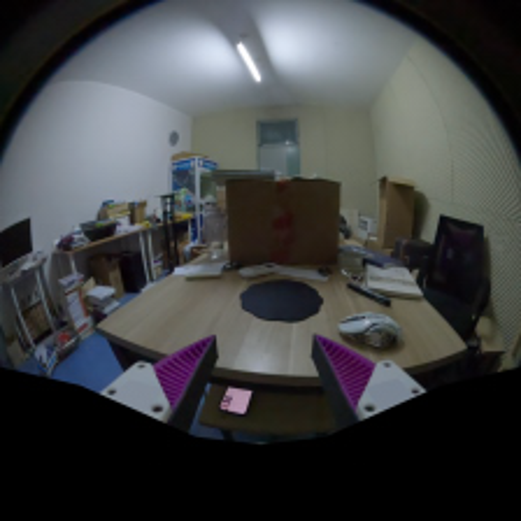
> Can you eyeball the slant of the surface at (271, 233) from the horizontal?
89 degrees
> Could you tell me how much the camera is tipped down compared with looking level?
17 degrees
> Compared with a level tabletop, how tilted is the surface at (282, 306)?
1 degree
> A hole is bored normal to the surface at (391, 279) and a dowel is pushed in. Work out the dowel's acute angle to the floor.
89 degrees
